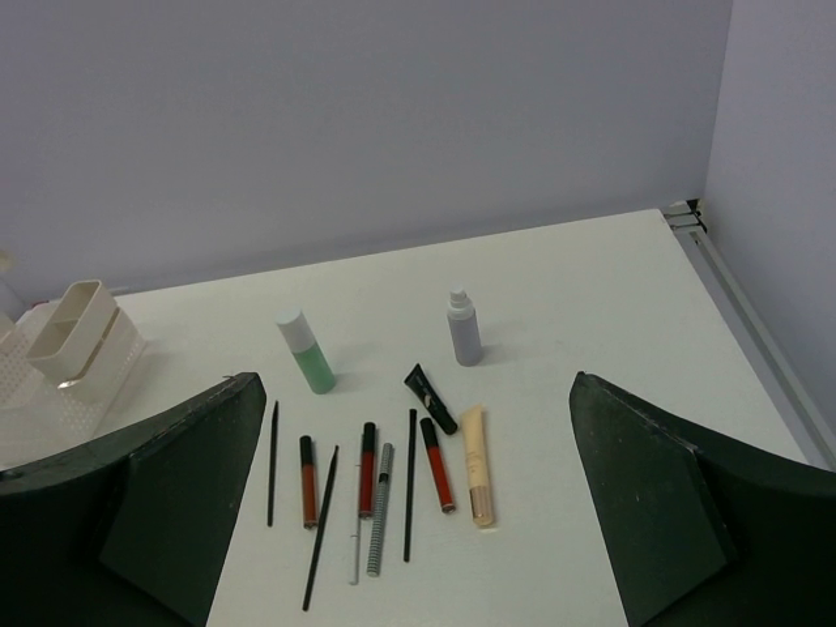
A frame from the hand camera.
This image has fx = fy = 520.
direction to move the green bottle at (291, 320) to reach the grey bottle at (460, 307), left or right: right
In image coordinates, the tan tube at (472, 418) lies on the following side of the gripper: right.
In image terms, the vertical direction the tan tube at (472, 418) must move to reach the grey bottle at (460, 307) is up.
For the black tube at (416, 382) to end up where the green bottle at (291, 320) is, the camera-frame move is 13 cm left, 7 cm up and 3 cm back.
